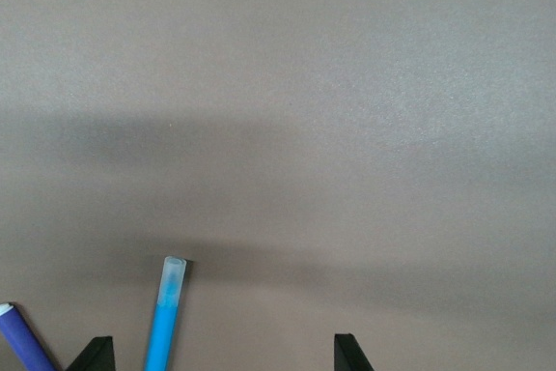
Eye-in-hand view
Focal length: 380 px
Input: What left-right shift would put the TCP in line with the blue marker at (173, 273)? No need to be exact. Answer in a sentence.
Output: The off-center distance of the blue marker at (173, 273) from the gripper centerline is 4 centimeters to the left.
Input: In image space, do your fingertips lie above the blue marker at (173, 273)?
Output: No.
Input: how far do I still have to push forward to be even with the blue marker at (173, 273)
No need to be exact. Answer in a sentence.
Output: Depth-wise, along the approach, the blue marker at (173, 273) lies in front of the fingers by 10 centimeters.
